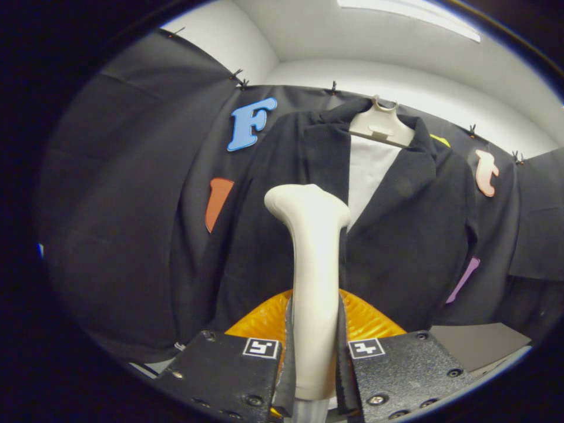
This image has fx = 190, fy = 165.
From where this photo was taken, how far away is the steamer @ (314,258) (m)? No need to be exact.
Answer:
0.12 metres.
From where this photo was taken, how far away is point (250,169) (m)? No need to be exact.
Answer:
0.28 metres.
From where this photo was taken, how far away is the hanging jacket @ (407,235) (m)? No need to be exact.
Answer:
0.21 metres.
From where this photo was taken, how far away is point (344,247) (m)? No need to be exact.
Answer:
0.20 metres.
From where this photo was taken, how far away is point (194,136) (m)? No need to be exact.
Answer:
0.74 metres.
